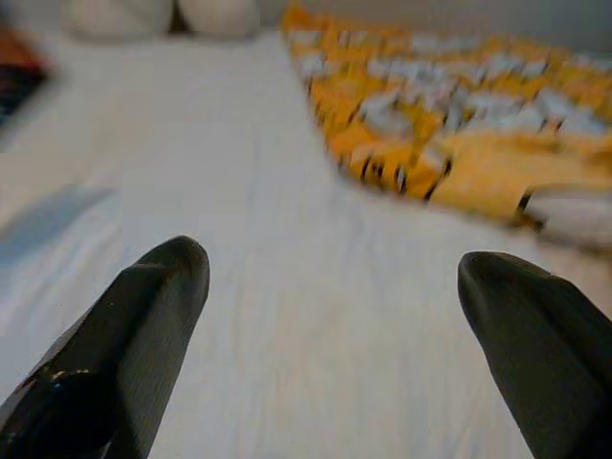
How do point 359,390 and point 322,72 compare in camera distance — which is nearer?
point 359,390

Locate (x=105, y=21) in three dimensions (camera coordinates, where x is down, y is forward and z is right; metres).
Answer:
(-0.484, 0.912, -0.467)

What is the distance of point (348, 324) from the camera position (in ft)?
0.900

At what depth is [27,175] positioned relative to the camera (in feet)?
1.367

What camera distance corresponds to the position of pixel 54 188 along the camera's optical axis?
1.305ft

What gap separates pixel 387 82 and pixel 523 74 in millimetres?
333

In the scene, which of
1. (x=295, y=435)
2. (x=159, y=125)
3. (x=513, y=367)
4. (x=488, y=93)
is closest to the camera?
(x=513, y=367)

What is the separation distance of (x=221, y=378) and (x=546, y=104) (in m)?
0.665

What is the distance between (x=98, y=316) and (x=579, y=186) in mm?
395

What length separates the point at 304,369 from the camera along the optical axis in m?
0.246

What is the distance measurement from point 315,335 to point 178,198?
21.3 centimetres

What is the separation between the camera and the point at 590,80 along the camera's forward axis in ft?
2.551

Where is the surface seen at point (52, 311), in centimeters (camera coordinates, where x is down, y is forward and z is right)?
(5.9, 27.1, -17.6)

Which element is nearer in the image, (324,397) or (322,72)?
(324,397)

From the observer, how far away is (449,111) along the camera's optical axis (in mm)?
589

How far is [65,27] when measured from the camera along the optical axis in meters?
0.926

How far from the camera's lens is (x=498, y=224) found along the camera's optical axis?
37.0 cm

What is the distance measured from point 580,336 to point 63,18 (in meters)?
1.182

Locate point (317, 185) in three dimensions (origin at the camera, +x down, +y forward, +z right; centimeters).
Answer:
(-4.5, 42.5, 1.5)

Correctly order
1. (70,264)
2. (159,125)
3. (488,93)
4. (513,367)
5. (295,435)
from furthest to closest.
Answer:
(488,93) → (159,125) → (70,264) → (295,435) → (513,367)

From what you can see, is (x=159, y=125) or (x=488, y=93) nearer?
(x=159, y=125)

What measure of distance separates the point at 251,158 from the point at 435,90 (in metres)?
0.390

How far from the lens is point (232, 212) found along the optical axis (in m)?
0.376
